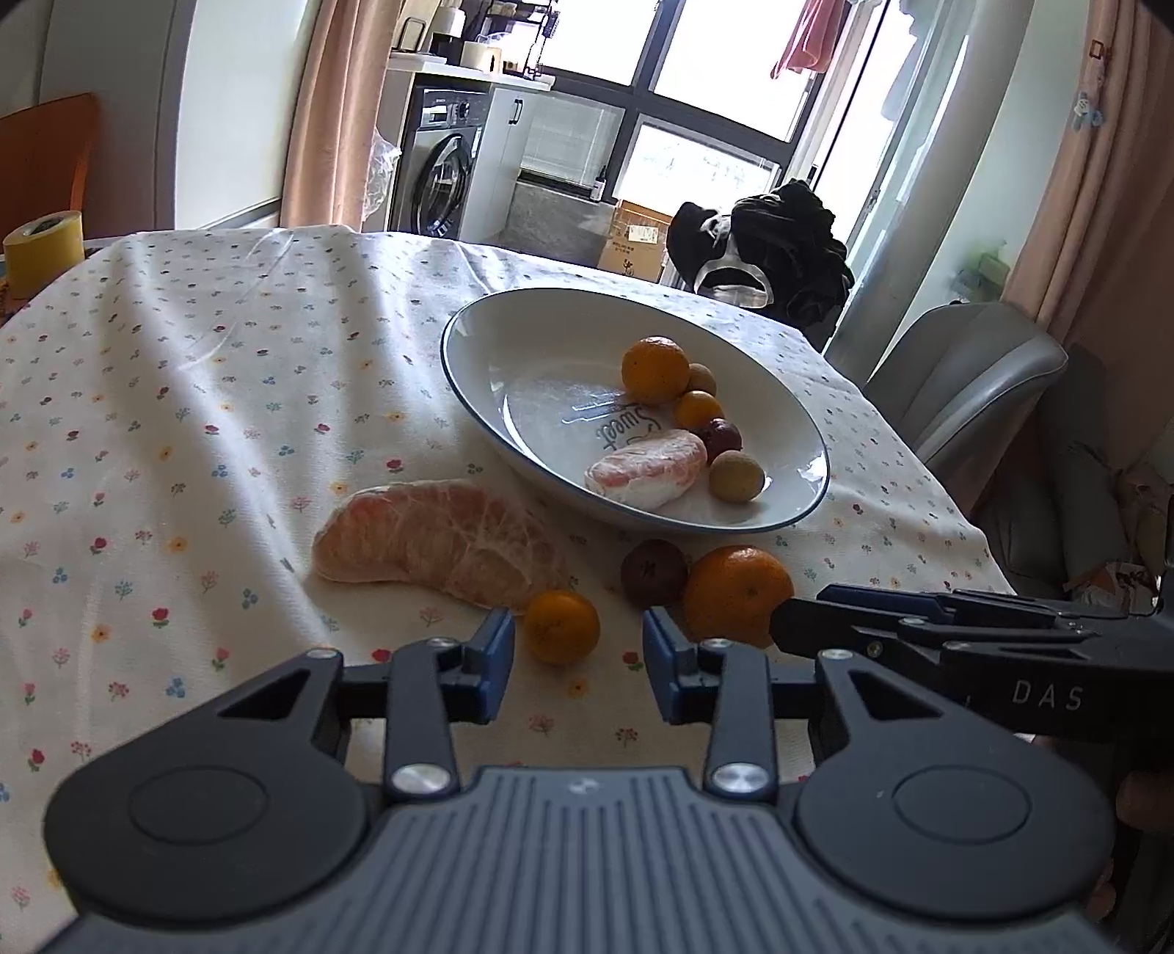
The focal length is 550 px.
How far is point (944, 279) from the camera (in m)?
1.048
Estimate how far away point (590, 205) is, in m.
2.502
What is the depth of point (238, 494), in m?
0.177
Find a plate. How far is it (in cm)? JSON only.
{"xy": [478, 353], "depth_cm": 26.9}
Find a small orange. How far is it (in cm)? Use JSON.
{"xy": [560, 626], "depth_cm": 17.1}
